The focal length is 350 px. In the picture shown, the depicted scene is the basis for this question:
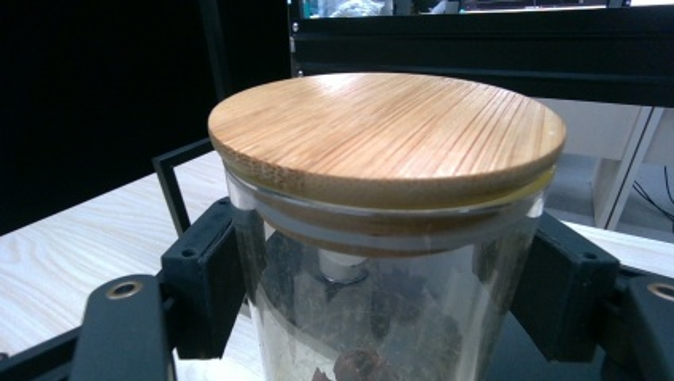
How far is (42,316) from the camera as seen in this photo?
0.31 metres

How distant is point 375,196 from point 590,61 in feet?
1.00

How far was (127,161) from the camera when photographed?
1.18 m

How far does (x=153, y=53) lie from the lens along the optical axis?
1.23 metres

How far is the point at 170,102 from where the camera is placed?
4.299 ft

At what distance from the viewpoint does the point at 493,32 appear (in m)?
0.28

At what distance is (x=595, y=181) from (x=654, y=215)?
0.871ft

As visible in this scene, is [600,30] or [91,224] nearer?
[600,30]

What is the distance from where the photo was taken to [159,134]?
1.28m

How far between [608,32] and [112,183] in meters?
1.31

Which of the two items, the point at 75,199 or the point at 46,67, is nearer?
the point at 46,67

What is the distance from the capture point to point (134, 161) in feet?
3.93

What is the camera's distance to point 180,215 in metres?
0.29

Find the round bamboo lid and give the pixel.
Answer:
(387, 132)

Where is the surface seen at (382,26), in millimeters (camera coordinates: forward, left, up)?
(327, -43, 156)

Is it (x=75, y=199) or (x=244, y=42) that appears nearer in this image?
(x=75, y=199)

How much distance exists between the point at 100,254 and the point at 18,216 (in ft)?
2.69

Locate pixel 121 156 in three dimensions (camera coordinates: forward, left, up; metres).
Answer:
(1.156, 0.723, 0.115)
